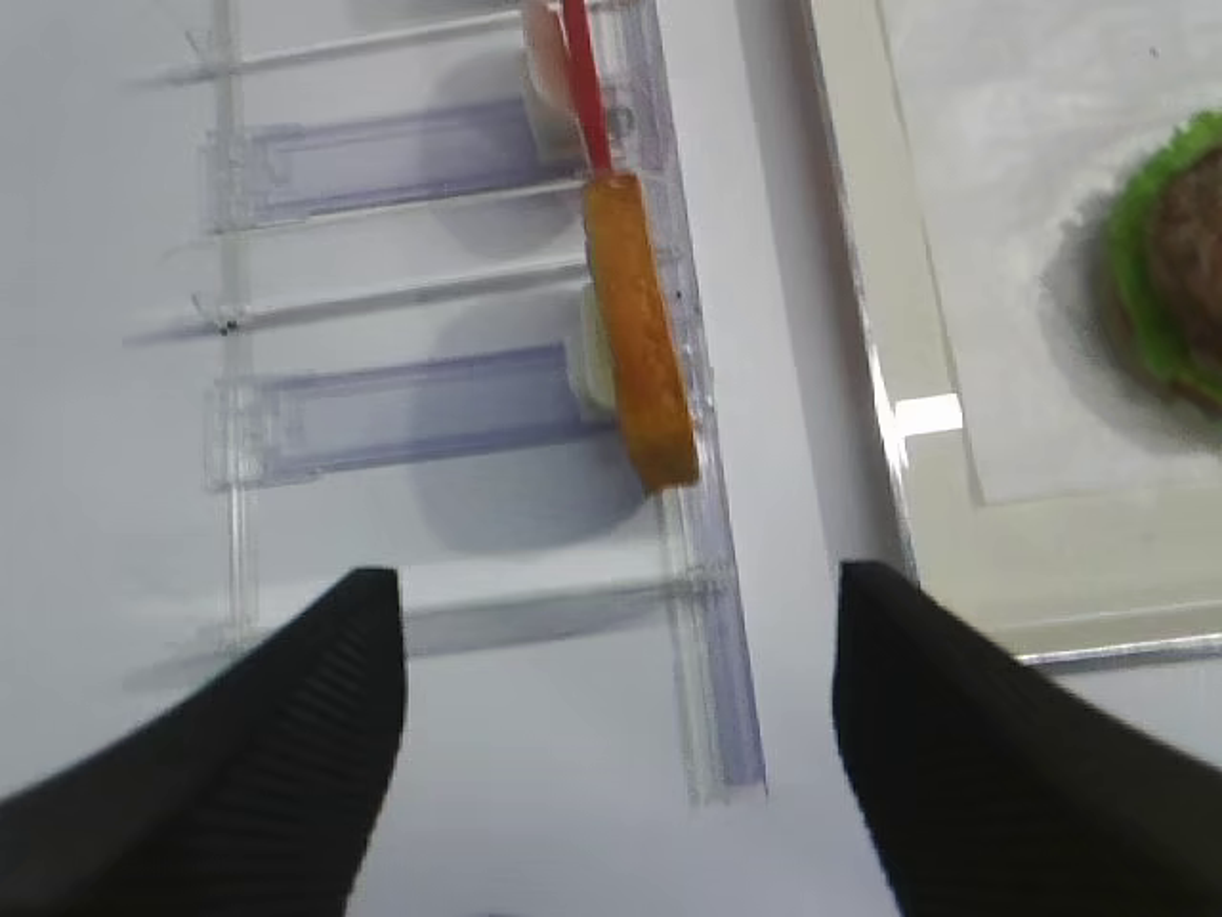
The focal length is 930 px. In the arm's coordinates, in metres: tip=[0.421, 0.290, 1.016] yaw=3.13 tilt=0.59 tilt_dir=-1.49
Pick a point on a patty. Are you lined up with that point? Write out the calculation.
Patty: pixel (1186, 220)
Where the gripper would land: (648, 621)
Gap right in the picture ≈ 0.169 m
Gap up in the picture ≈ 0.121 m
Picture right, in the arm's axes = (cos(yaw), sin(yaw)) = (cos(3.13), sin(3.13)) = (-1.000, 0.012)
Picture up, in the arm's axes = (-sin(yaw), cos(yaw)) = (-0.012, -1.000)
Move = gap right · picture right + gap up · picture up = 0.169 · (-1.000, 0.012) + 0.121 · (-0.012, -1.000) = (-0.170, -0.119) m
New position = tip + move = (0.421, 0.290) + (-0.170, -0.119) = (0.251, 0.171) m
Distance to move = √((-0.170)² + (-0.119)²) = 0.208 m
Lined up (within 0.02 m)? 0.208 ≥ 0.02, so no
